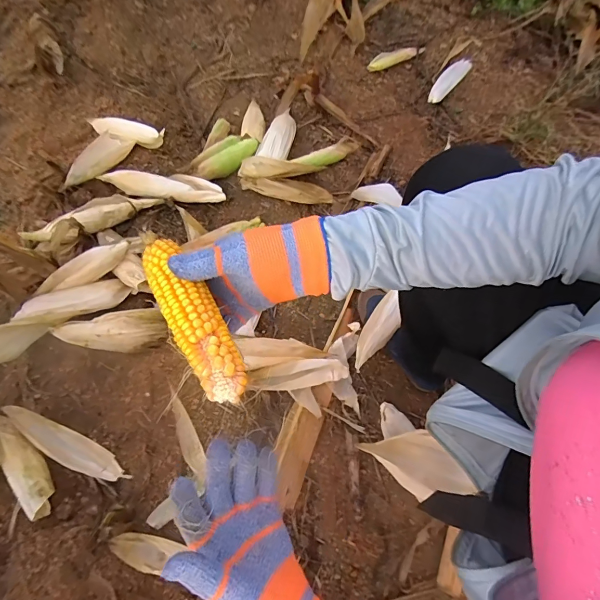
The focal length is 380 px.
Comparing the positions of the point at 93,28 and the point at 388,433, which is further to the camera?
the point at 93,28

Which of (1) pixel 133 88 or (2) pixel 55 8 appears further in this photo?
(2) pixel 55 8

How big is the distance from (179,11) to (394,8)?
71.2 centimetres

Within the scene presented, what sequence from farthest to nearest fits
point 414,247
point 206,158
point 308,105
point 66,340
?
point 308,105, point 206,158, point 66,340, point 414,247

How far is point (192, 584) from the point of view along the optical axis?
0.270 metres

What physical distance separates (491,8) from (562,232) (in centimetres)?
125.4

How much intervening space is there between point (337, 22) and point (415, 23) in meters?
0.244

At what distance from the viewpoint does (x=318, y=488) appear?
66.3 cm

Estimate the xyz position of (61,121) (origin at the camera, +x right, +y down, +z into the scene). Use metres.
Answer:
(-0.637, -0.475, 1.009)

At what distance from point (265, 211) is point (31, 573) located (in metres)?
0.791

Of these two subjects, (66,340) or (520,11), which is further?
(520,11)

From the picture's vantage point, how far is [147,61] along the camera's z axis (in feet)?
3.669

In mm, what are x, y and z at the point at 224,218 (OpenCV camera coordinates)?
(-183, -198, 919)

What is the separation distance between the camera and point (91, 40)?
118.4 cm

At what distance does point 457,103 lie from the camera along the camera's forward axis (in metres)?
0.970

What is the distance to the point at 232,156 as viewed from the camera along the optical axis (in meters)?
0.936

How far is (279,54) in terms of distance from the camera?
1.152m

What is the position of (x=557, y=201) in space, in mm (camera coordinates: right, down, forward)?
(194, -74, 286)

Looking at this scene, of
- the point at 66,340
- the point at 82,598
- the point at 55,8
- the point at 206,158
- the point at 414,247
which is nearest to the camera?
the point at 414,247

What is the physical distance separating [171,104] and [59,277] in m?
0.635

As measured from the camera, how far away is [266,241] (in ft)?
1.023

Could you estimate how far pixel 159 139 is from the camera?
3.149 feet

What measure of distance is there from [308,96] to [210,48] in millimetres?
418
